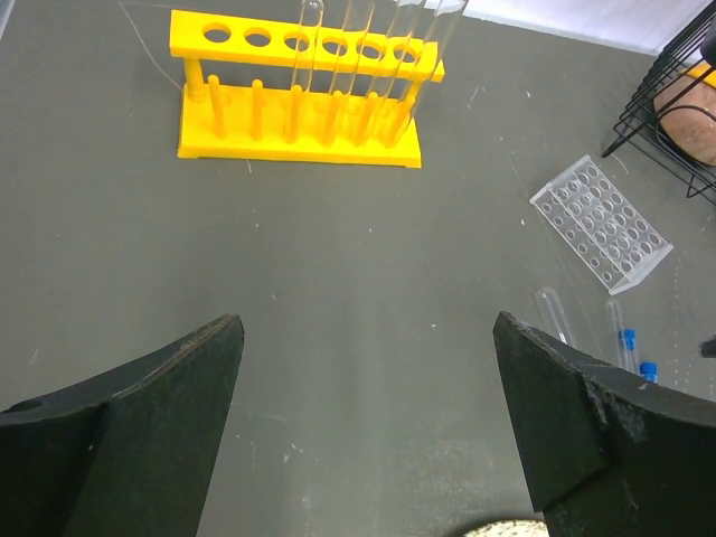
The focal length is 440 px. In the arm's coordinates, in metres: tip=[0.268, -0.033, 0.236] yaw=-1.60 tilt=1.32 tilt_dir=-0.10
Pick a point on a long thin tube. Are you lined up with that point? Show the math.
Long thin tube: pixel (344, 84)
Where the gripper would land, going straight down: (303, 408)
Gap right in the picture ≈ 0.012 m
Gap up in the picture ≈ 0.268 m
Picture right, in the arm's axes = (cos(yaw), sin(yaw)) = (cos(-1.60), sin(-1.60)) = (-0.029, -1.000)
Picture up, in the arm's axes = (-sin(yaw), cos(yaw)) = (1.000, -0.029)
Move = gap right · picture right + gap up · picture up = 0.012 · (-0.029, -1.000) + 0.268 · (1.000, -0.029) = (0.268, -0.020) m
New position = tip + move = (0.268, -0.033) + (0.268, -0.020) = (0.536, -0.053) m
Distance to move = √(0.268² + (-0.020)²) = 0.269 m
Lined up (within 0.02 m)? 0.269 ≥ 0.02, so no
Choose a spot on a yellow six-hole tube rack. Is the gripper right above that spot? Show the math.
Yellow six-hole tube rack: pixel (229, 122)
Where the gripper would land, going straight down: (303, 408)
Gap right in the picture ≈ -0.086 m
Gap up in the picture ≈ 0.251 m
Picture right, in the arm's axes = (cos(yaw), sin(yaw)) = (cos(-1.60), sin(-1.60)) = (-0.029, -1.000)
Picture up, in the arm's axes = (-sin(yaw), cos(yaw)) = (1.000, -0.029)
Move = gap right · picture right + gap up · picture up = -0.086 · (-0.029, -1.000) + 0.251 · (1.000, -0.029) = (0.253, 0.079) m
New position = tip + move = (0.268, -0.033) + (0.253, 0.079) = (0.521, 0.046) m
Distance to move = √(0.253² + 0.079²) = 0.265 m
Lined up (within 0.02 m)? 0.265 ≥ 0.02, so no
